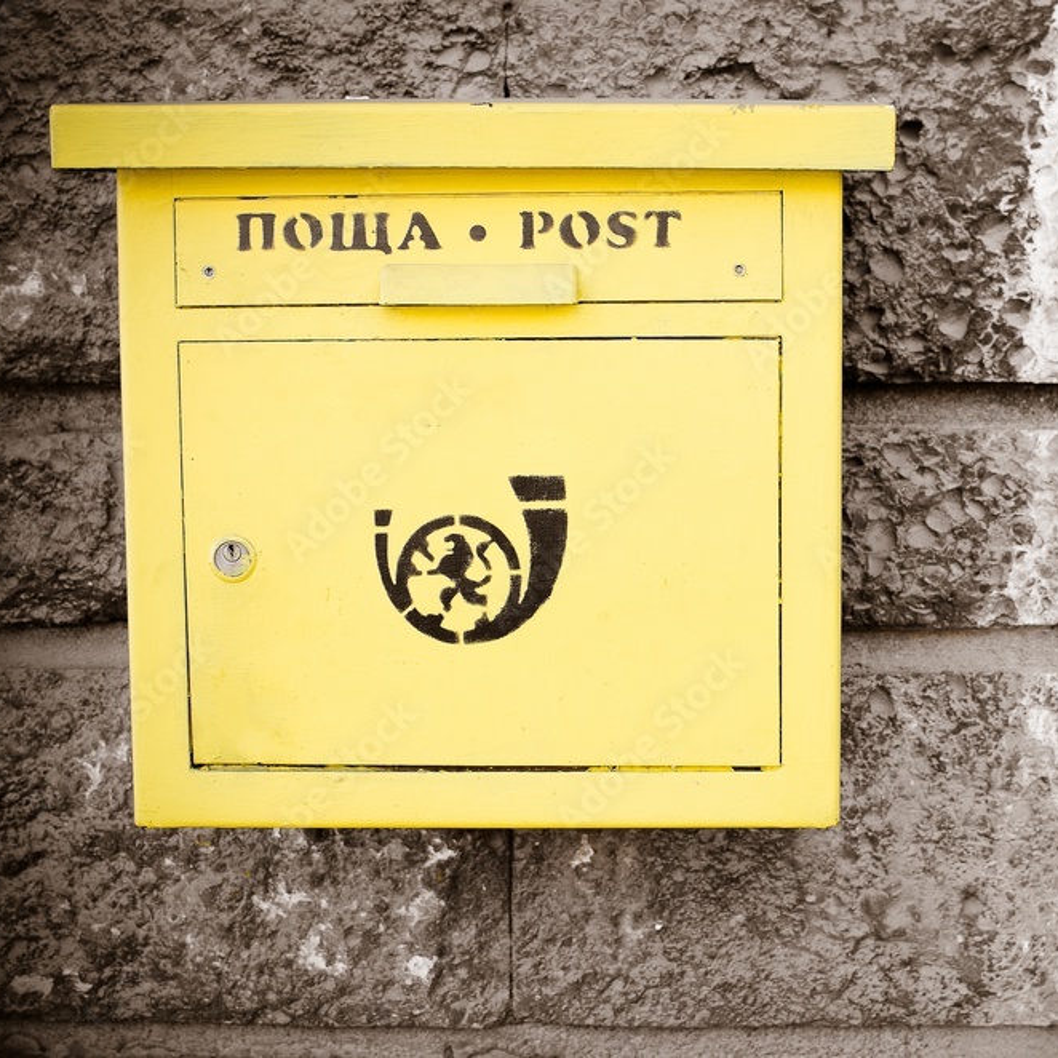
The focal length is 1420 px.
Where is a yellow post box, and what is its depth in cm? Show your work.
Pixel: (481, 461)
Edges: (245, 109), (724, 825)
Apparent span = √((724 − 245)² + (825 − 109)²) = 861 px
True span ≈ 42.7 cm
Distance = focal length × true span ÷ apparent span = 1420 × 42.7 ÷ 861 = 70.4 cm
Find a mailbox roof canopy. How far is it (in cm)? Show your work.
Pixel: (467, 133)
Edges: (51, 133), (889, 133)
Apparent span = 889 − 51 = 838 px
True span ≈ 40.3 cm
Distance = focal length × true span ÷ apparent span = 1420 × 40.3 ÷ 838 = 68.3 cm
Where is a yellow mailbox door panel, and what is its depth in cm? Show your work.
Pixel: (481, 550)
Edges: (184, 545), (779, 555)
Apparent span = √((779 − 184)² + (555 − 545)²) = 595 px
True span ≈ 29.6 cm
Distance = focal length × true span ÷ apparent span = 1420 × 29.6 ÷ 595 = 70.6 cm
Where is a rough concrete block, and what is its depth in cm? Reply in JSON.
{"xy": [902, 879], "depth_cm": 87.9}
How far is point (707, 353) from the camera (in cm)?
69.7
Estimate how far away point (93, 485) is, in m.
0.86
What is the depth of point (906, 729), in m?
0.87
